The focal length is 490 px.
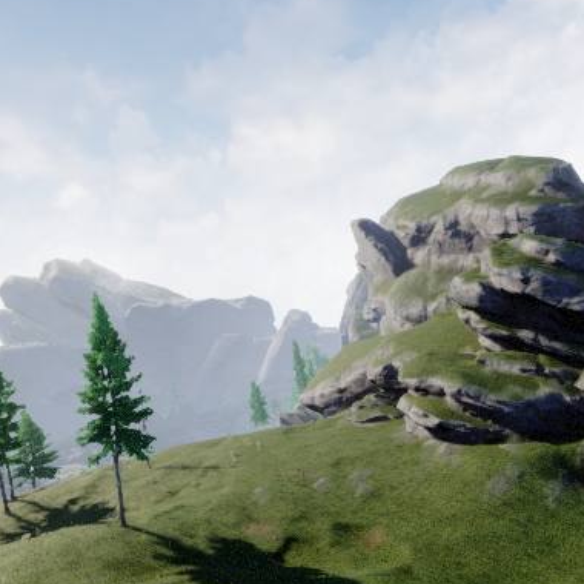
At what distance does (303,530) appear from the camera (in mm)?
31444

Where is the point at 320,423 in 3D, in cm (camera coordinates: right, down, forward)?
(322, 1440, 5334)

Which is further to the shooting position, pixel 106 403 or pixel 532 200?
pixel 532 200

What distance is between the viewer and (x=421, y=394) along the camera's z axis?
1652 inches

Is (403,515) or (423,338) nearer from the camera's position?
(403,515)

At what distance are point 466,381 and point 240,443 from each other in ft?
79.5

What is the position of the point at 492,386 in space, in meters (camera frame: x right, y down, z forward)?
(16.01, 7.57, 38.23)

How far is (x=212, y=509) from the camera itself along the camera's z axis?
114ft

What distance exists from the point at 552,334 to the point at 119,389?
33.8 meters

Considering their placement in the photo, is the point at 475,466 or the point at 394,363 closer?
the point at 475,466

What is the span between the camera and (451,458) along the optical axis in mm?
36040

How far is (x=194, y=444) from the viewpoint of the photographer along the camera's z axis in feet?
180

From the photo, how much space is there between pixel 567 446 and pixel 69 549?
32.9 m

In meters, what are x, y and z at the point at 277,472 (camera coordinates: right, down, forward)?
(-1.11, 14.89, 40.33)

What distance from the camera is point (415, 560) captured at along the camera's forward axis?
27255 millimetres

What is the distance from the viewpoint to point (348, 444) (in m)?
43.2

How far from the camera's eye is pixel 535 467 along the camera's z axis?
32.5 metres

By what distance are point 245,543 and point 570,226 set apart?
52.1 meters

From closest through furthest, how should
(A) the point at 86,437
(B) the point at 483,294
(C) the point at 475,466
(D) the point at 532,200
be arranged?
(A) the point at 86,437, (C) the point at 475,466, (B) the point at 483,294, (D) the point at 532,200

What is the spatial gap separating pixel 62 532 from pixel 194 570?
11075 millimetres

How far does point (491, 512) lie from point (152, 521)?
2206 centimetres

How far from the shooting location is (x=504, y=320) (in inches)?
1670

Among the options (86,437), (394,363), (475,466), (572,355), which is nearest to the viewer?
(86,437)
